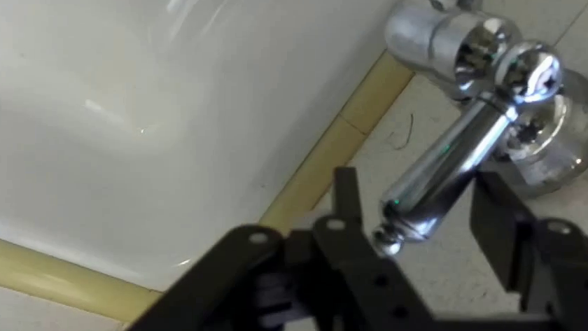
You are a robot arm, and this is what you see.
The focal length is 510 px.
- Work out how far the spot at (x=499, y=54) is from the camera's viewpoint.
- 163 mm
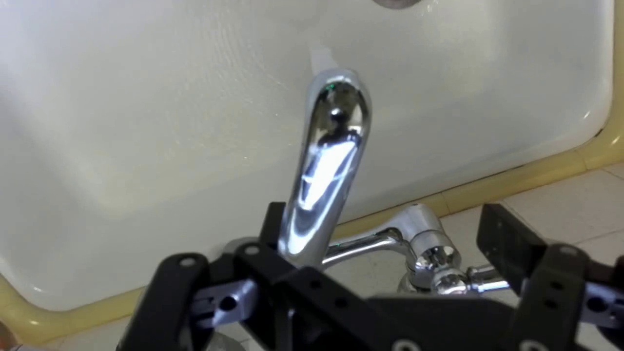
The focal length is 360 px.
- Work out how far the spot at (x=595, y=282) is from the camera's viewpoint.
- 110 mm
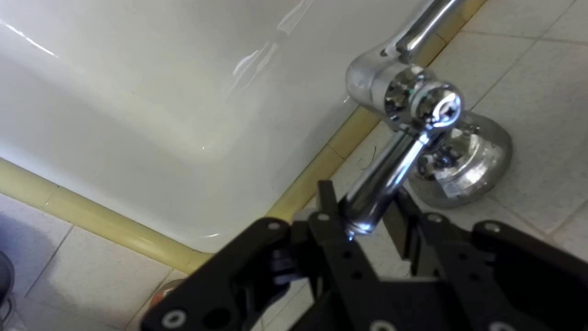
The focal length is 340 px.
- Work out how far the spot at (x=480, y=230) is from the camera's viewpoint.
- 118 mm
